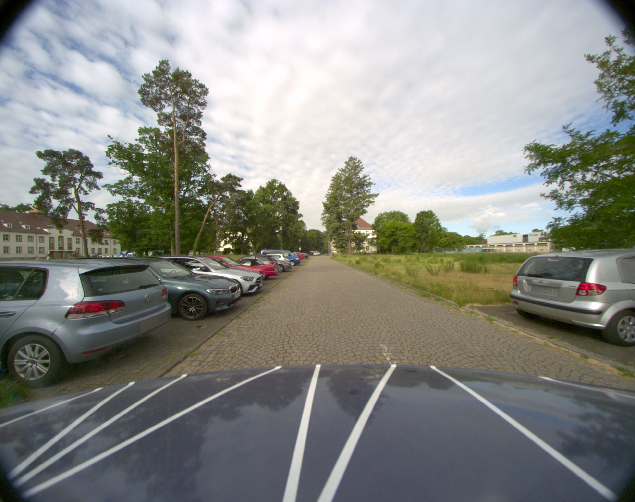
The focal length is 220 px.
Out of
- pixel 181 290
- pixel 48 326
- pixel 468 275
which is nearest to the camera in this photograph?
pixel 48 326

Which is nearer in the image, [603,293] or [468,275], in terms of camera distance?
[603,293]

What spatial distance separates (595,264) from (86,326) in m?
7.54

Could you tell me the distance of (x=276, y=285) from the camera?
1150cm

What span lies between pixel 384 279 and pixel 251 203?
2215 inches

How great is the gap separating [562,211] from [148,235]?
258 feet

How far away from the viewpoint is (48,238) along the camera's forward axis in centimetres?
7939

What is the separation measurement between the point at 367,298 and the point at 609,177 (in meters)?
7.96

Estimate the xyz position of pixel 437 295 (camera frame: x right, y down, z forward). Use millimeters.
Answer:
(4093, 1462, 7676)

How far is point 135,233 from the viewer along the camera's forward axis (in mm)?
65064

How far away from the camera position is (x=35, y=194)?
37.9 meters

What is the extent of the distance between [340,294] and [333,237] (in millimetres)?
59581

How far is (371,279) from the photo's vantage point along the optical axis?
13048 mm

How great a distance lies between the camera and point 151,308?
3616mm

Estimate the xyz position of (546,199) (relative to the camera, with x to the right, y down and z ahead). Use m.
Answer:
(9.47, -2.23, 9.27)

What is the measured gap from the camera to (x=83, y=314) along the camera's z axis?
2.71 m

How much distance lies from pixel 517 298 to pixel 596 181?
5408mm

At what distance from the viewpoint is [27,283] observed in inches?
109

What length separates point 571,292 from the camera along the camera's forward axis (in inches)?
145

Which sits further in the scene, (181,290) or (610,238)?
(610,238)

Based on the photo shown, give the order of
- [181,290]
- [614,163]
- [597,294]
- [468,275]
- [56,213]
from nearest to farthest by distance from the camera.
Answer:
[597,294] < [181,290] < [614,163] < [468,275] < [56,213]

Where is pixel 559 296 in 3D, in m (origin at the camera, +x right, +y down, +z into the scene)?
(4.25, 0.75, 3.93)

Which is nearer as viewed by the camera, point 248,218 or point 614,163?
point 614,163
